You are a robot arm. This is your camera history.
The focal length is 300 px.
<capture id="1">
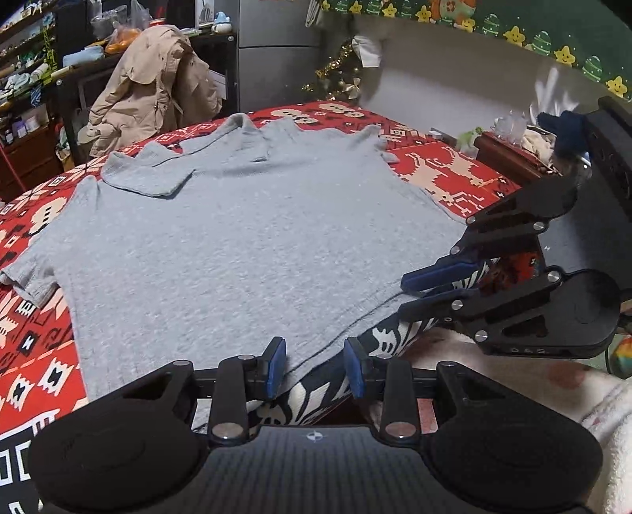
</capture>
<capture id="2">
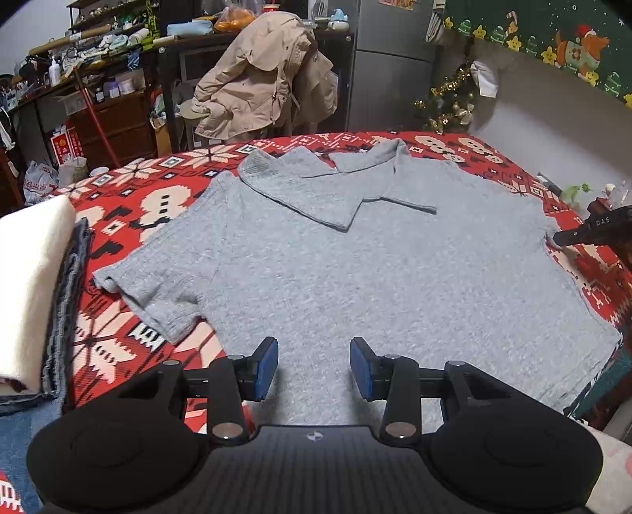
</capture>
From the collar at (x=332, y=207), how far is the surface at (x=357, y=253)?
0.074m
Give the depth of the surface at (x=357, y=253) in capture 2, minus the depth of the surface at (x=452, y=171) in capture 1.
-0.133m
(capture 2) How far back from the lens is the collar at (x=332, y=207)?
0.325m
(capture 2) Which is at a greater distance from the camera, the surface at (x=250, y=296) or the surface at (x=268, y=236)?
the surface at (x=268, y=236)
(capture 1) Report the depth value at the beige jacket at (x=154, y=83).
0.728m
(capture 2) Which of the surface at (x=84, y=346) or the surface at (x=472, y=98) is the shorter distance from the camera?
the surface at (x=84, y=346)
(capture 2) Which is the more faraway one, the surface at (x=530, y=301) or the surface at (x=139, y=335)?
the surface at (x=530, y=301)
